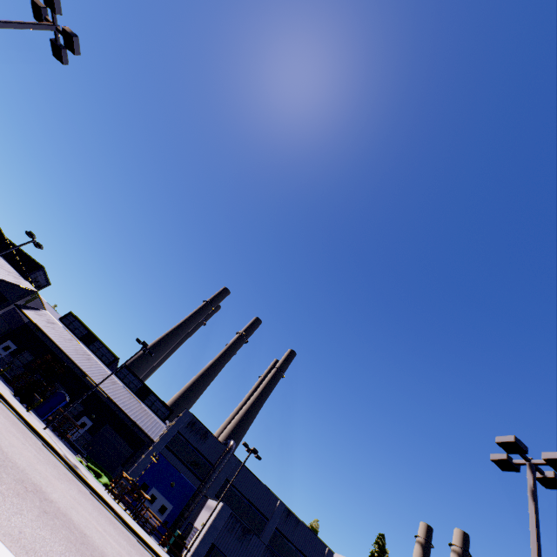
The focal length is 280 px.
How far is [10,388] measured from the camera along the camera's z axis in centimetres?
3017

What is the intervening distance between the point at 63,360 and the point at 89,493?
87.1ft

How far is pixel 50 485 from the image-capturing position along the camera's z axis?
12.2 m

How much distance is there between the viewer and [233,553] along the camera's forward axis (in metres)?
23.9

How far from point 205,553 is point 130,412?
1779cm

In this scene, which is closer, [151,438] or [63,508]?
[63,508]

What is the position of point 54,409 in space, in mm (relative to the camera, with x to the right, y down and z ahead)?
(-25197, 14727, 31312)

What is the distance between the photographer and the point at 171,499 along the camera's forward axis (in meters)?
30.1

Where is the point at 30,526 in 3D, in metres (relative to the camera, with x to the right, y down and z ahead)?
(-6.50, 6.48, 7.29)

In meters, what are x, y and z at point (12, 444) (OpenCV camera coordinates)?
(-11.99, 7.47, 12.55)

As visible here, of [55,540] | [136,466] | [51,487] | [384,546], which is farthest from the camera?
[384,546]

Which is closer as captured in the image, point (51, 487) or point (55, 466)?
point (51, 487)

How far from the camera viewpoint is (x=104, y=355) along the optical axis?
43.3 meters

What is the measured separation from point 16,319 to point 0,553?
4291cm

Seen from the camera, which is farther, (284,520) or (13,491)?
(284,520)

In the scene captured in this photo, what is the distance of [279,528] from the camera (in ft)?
108

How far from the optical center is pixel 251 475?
3434 cm

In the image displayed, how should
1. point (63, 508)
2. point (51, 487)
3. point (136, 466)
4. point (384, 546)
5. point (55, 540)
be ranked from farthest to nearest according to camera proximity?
1. point (384, 546)
2. point (136, 466)
3. point (51, 487)
4. point (63, 508)
5. point (55, 540)

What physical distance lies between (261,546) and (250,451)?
742 centimetres

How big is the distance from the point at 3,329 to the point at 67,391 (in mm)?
11528

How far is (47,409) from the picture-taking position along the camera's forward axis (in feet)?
101

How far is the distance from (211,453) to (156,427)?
857cm

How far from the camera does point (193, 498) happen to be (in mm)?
30016
